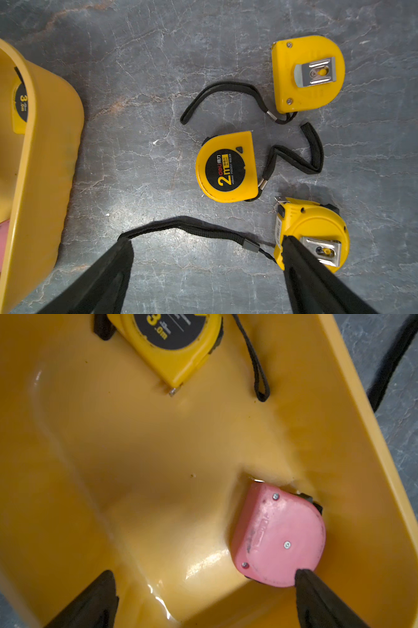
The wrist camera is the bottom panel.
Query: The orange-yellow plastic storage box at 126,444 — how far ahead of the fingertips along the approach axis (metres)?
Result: about 0.071 m
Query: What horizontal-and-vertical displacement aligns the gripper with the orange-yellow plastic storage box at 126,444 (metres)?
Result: left: 0.052 m and up: 0.035 m
